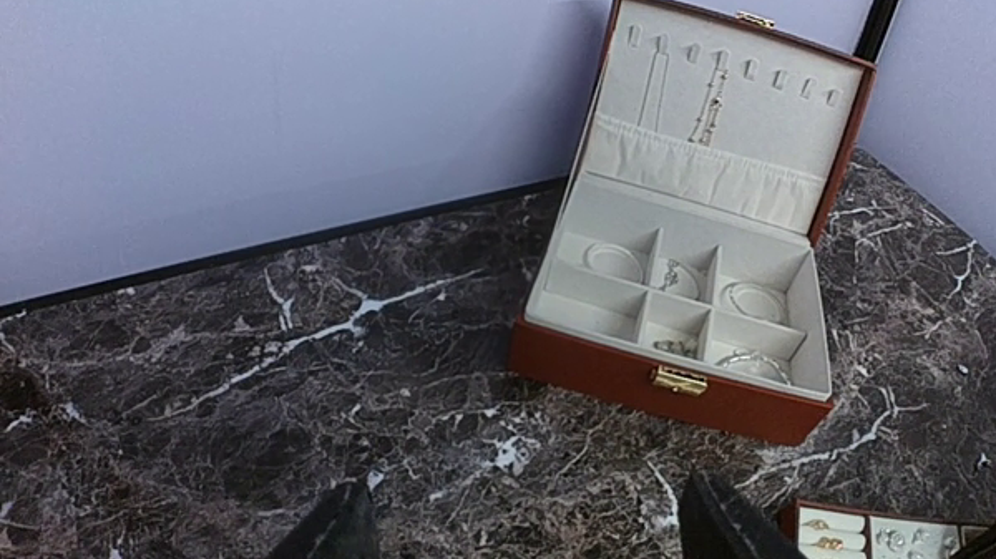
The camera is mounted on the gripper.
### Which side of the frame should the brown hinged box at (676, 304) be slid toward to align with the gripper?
Left

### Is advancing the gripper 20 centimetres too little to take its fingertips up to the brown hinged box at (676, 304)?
Yes

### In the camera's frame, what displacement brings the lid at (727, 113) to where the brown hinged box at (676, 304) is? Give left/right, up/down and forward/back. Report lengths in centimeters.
Left by 5.6 centimetres, down by 15.6 centimetres, back by 3.1 centimetres

